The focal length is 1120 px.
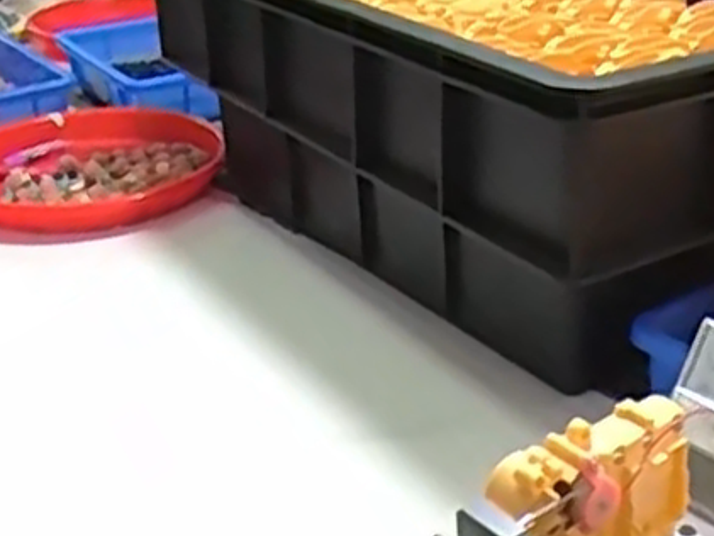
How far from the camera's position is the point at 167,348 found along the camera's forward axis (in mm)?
1093

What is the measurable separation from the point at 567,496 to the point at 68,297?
74.9 cm

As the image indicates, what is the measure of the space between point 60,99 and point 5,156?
0.364 ft

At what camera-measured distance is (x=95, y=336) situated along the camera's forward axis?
1088mm

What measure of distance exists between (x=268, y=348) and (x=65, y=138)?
1.070 ft

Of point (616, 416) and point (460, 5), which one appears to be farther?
point (460, 5)

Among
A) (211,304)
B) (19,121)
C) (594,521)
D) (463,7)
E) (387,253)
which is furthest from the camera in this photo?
(19,121)

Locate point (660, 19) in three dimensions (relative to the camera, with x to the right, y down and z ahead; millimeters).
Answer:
(248, -204, 897)

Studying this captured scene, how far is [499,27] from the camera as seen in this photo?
2.942 ft

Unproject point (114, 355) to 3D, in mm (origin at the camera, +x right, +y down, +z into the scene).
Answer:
(-232, 84, 1100)

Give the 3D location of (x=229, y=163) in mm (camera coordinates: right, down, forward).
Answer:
(-114, -94, 1022)

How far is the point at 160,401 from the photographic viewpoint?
3.690 ft

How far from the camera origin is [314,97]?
0.846m

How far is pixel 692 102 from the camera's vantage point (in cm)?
60.1

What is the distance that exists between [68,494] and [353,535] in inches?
11.66

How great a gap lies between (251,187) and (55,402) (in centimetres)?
30.8

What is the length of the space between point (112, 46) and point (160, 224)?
49.2cm

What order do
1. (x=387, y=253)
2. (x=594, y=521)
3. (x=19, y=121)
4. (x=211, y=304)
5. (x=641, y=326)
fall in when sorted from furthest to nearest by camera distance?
(x=19, y=121), (x=211, y=304), (x=387, y=253), (x=641, y=326), (x=594, y=521)

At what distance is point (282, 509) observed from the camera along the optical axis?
1150 mm

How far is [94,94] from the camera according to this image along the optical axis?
52.61 inches

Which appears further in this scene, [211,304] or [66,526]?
[66,526]

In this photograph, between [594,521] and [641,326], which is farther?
[641,326]

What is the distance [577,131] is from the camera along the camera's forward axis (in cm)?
57.2
